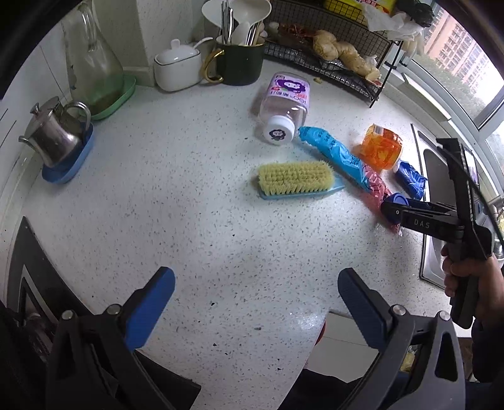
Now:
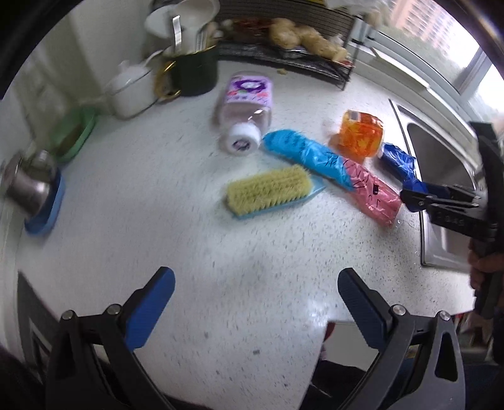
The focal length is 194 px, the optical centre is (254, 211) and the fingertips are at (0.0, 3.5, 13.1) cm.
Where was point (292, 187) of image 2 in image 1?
[317, 179]
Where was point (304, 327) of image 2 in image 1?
[307, 312]
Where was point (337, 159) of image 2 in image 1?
[359, 161]
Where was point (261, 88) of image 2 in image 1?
[301, 90]
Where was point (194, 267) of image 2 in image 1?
[214, 236]
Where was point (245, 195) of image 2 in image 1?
[275, 177]
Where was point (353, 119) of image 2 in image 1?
[376, 133]
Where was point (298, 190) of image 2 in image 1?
[322, 183]
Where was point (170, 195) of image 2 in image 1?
[202, 166]
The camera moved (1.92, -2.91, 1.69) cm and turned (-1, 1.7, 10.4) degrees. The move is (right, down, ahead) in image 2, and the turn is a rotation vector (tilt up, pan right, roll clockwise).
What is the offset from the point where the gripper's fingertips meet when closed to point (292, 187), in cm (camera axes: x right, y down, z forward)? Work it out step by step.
Match in image 1: (317, 179)
Lens distortion: too large to triangulate
Depth ≈ 21.0 cm
Right of the camera ≈ 4.3 cm
Down from the camera ≈ -2.6 cm
From the fingertips = (right, down, depth) - fingertips = (4.3, -2.6, 21.0) - (0.0, 3.5, 13.1) = (4.3, -6.1, 7.9) cm
Would the fingertips close on that exact spot? no
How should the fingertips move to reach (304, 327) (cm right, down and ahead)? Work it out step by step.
Match in image 1: (307, 312)
Lens distortion: too large to triangulate
Depth ≈ 18.0 cm
Right of the camera ≈ 5.6 cm
Down from the camera ≈ 12.7 cm
From the fingertips = (right, down, depth) - fingertips = (5.6, 12.7, 18.0) - (0.0, 3.5, 13.1) = (5.6, 9.2, 4.9) cm
Would the fingertips close on that exact spot? no
